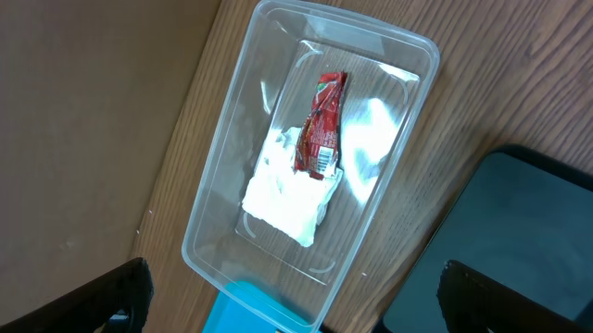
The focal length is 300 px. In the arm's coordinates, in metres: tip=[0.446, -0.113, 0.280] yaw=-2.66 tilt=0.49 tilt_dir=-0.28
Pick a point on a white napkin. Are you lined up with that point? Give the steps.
White napkin: at (287, 197)
Where the gripper would land: (382, 174)
Gap right in the image ≈ -0.120 m
Gap up in the image ≈ -0.037 m
Image right, in the arm's axes = (cos(yaw), sin(yaw)) = (cos(-2.66), sin(-2.66)) = (-0.886, -0.463)
Image up, in the arm's axes = (-sin(yaw), cos(yaw)) = (0.463, -0.886)
Move = gap right × image right + gap up × image up = -0.120 × (-0.886, -0.463) + (-0.037) × (0.463, -0.886) = (0.089, 0.088) m
New position = tip + move = (0.446, -0.113) + (0.089, 0.088) = (0.535, -0.025) m
Length of the move = √(0.089² + 0.088²) = 0.125 m
Lined up (within 0.02 m)? 0.125 ≥ 0.02, so no
